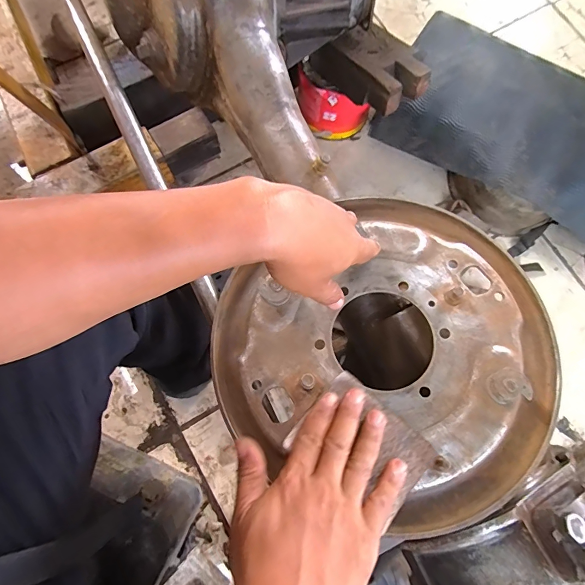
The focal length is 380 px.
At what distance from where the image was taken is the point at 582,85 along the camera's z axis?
2.303 ft

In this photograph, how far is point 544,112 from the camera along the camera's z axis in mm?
665

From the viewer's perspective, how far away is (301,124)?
44.1 cm

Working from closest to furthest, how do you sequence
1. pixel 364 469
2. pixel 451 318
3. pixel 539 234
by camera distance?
pixel 364 469 < pixel 451 318 < pixel 539 234

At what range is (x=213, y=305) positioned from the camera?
371 mm

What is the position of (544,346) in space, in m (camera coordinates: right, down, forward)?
(0.229, 0.049, 0.348)

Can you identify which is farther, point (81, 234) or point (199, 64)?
point (199, 64)

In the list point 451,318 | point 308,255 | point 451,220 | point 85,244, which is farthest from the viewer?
point 451,220

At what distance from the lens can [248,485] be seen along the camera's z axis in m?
0.278

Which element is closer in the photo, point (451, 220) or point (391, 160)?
point (451, 220)

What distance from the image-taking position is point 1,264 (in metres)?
0.190

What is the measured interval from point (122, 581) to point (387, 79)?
0.734 meters

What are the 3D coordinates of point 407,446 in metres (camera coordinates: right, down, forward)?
(0.093, 0.125, 0.312)

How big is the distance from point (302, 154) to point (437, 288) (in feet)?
0.670

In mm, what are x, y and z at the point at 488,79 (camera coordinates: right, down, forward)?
(346, -376, 677)

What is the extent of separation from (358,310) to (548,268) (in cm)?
55.9

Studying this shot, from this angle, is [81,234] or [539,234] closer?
[81,234]

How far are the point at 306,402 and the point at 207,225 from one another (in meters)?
0.184

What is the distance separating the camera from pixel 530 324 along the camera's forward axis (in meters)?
0.359

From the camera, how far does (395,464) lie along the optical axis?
30.0 centimetres

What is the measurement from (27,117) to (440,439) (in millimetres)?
721

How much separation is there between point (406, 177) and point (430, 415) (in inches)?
23.48

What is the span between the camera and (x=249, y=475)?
0.282 meters
